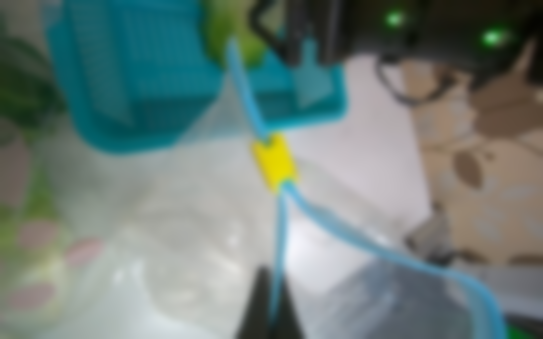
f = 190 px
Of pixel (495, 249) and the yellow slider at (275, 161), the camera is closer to the yellow slider at (275, 161).
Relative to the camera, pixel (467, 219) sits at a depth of 584 mm.
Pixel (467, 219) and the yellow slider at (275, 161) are 801 mm apart.
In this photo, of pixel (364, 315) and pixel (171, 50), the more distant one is pixel (364, 315).
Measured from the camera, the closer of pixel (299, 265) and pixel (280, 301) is pixel (280, 301).
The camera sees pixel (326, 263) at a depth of 402 mm.
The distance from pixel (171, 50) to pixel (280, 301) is 360 mm.
